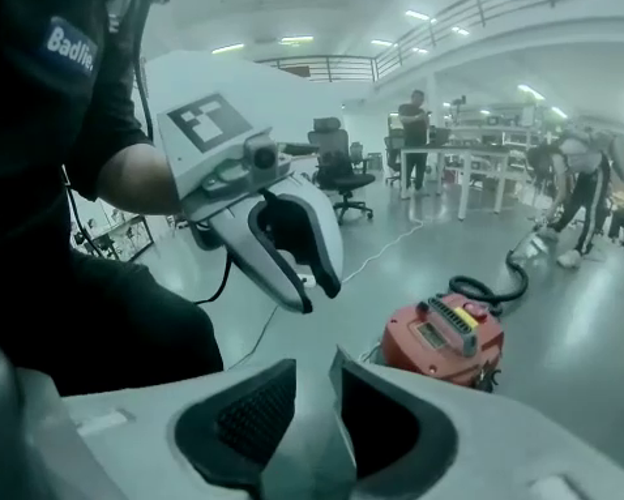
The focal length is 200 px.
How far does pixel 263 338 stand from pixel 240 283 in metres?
0.501

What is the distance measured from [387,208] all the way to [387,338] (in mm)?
1973

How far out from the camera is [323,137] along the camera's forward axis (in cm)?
180.8

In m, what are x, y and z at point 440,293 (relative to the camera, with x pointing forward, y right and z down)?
(0.807, 0.607, 0.200)

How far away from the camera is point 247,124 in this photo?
0.490ft

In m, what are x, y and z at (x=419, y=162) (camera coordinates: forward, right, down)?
(2.332, 1.446, -1.202)

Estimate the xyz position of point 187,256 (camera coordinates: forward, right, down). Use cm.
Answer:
(180.0, -125.9, 5.7)

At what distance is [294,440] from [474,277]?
42.64 inches

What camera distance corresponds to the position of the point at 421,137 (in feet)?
6.718

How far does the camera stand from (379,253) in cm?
121.6

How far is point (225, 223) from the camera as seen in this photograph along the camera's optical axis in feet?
0.469

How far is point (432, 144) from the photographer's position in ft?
5.538

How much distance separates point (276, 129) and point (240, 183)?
3638 mm

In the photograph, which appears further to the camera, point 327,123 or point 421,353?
point 327,123

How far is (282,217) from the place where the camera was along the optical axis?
18.1 cm

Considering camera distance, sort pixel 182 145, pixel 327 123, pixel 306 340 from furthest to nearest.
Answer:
pixel 327 123, pixel 306 340, pixel 182 145

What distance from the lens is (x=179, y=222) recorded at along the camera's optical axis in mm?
2816

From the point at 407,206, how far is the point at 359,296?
153.6 centimetres

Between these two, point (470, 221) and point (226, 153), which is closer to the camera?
point (226, 153)

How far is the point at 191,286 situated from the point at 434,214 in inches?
85.99

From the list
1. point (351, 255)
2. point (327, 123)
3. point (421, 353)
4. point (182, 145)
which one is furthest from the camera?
point (327, 123)

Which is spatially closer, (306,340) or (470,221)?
(306,340)

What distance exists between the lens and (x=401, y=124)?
2040 mm
